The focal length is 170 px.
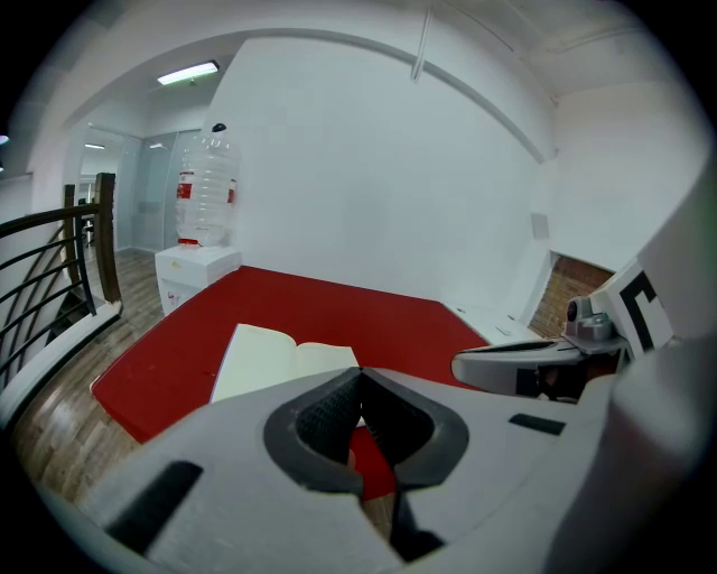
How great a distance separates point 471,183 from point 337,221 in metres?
0.81

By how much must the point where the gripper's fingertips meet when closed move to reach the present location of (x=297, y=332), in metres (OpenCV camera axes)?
(-0.181, 0.076, 0.340)

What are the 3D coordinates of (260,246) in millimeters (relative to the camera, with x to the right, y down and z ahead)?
(-491, -200, 759)

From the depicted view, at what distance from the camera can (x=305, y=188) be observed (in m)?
0.70

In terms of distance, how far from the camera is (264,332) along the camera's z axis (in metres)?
0.40

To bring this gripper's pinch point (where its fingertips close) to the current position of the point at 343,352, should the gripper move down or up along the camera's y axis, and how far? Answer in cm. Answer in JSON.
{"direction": "down", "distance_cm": 11.8}

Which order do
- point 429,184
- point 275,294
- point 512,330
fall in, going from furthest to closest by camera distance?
point 512,330 > point 429,184 > point 275,294

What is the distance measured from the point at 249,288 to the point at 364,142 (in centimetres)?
82.7

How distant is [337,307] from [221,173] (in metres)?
0.72

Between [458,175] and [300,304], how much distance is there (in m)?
1.05

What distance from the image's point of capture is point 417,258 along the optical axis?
2.997 ft

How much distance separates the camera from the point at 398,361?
442mm

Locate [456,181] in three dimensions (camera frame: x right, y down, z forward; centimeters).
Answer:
(54.5, -59.1, 78.1)

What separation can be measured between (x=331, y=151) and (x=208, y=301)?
78.7 cm

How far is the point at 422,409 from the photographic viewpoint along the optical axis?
2.14 inches

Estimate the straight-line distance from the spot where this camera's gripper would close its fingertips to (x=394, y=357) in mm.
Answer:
389

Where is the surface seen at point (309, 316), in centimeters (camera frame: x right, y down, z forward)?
(-16.3, 10.1, 54.0)

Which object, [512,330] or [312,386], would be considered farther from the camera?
[512,330]

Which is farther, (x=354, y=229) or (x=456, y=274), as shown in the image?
(x=456, y=274)

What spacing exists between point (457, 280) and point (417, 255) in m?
0.36

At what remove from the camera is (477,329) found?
0.79m

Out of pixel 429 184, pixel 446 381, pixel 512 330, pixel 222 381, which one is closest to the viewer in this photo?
pixel 222 381

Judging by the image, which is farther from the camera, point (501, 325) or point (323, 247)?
point (501, 325)

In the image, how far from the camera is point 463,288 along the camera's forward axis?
1.04 meters

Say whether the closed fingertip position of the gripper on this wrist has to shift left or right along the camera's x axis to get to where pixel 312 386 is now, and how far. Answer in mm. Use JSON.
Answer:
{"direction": "left", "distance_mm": 32}

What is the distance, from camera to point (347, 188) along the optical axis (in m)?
0.73

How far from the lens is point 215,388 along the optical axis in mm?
222
